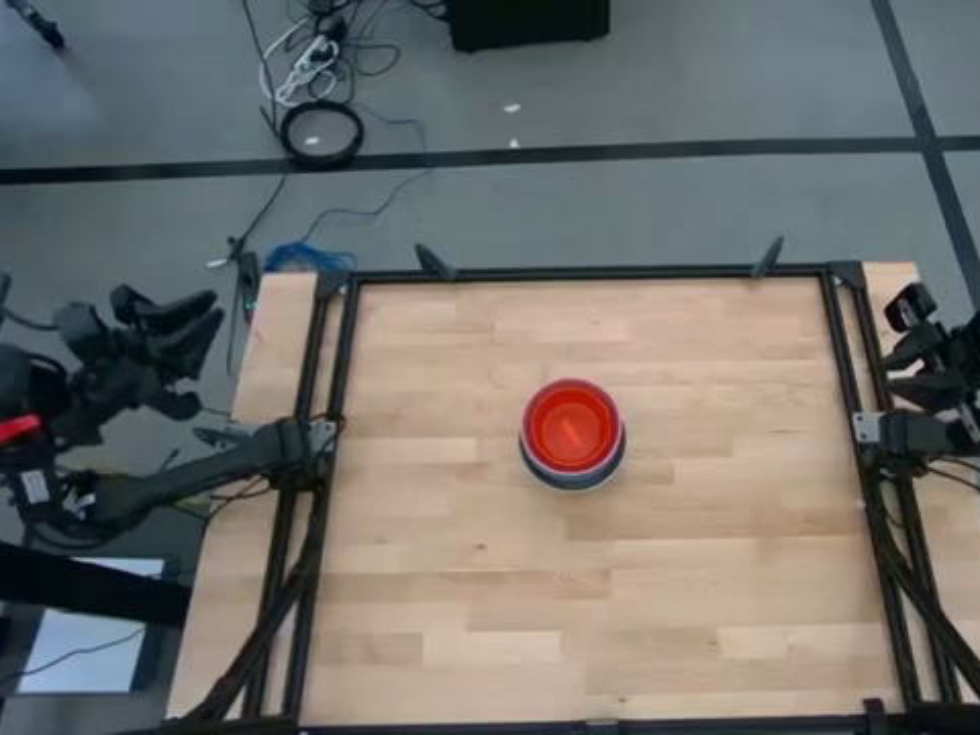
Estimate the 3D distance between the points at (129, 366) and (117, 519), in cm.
33.8
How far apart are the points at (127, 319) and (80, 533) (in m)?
0.348
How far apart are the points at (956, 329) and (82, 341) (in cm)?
86.1
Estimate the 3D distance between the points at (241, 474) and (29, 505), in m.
0.233
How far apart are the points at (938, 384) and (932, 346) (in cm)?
4.3
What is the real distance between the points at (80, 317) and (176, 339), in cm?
8.2
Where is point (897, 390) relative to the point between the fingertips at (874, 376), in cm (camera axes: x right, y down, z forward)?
2.2, 1.4, -0.1
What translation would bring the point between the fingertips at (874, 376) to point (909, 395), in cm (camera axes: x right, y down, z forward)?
3.8, 1.9, 0.7
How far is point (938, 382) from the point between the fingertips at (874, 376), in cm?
6.0
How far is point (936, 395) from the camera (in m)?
0.654
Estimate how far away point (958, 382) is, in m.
0.628
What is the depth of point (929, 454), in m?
0.898
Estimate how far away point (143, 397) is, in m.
0.625
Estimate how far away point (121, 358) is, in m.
0.658
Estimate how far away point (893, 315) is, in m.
0.725
